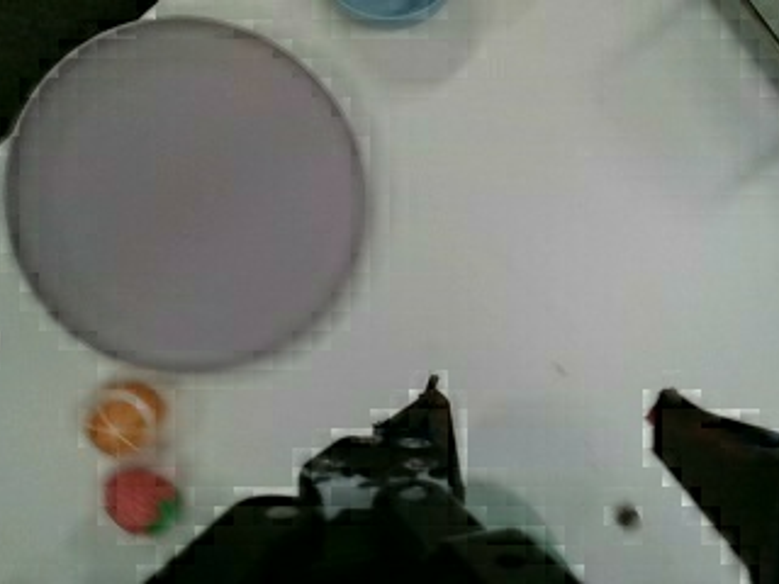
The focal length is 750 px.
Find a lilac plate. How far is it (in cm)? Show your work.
Position in the image: (186, 191)
Opposite edges: (6, 194), (363, 194)
Apparent span = 363 − 6 = 357 px
True span ≈ 25.4 cm
Depth = focal length × true span / apparent span = 750 × 25.4 / 357 = 53.4 cm
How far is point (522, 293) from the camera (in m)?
0.55
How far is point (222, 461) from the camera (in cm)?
54.6
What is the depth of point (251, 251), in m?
0.55
